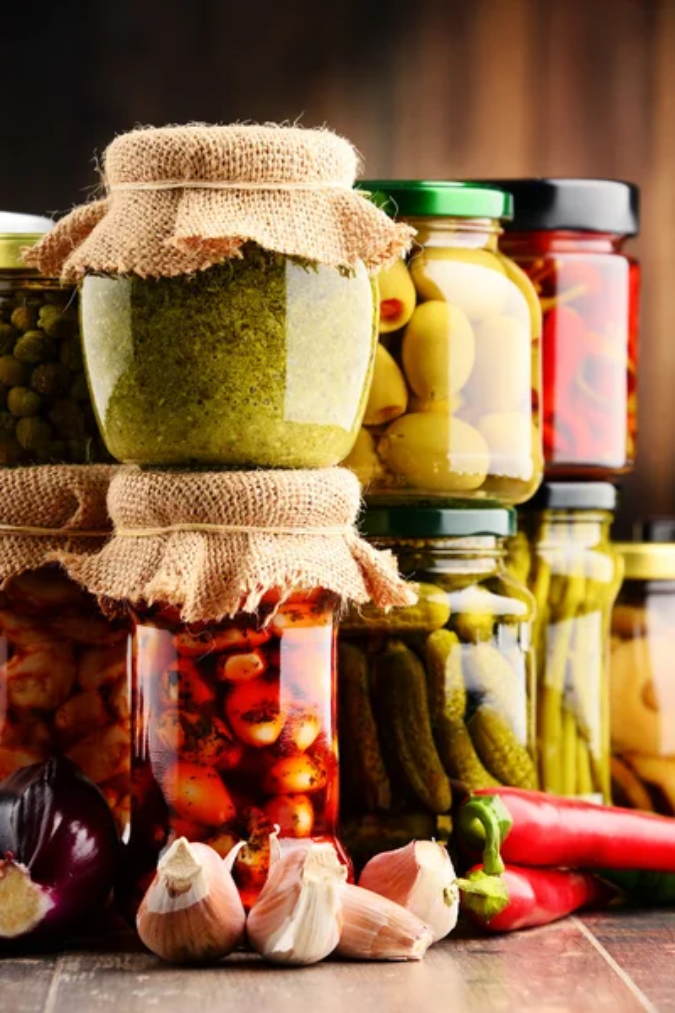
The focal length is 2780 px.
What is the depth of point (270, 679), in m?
0.91
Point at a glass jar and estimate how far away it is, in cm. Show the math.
Location: (436, 681)
Edges: (402, 843), (469, 512)
Span in pixels = sqrt((469 - 402)^2 + (843 - 512)^2) = 338 px
Real span ≈ 12.0 cm
Depth = focal length * real span / span in pixels = 2780 * 12.0 / 338 = 98.7 cm
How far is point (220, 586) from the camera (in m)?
0.89
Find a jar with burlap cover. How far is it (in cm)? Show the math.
Location: (221, 203)
Edges: (29, 250), (414, 230)
Span in pixels = sqrt((414 - 29)^2 + (250 - 230)^2) = 386 px
Real span ≈ 12.5 cm
Depth = focal length * real span / span in pixels = 2780 * 12.5 / 386 = 90.0 cm
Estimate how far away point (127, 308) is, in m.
0.91
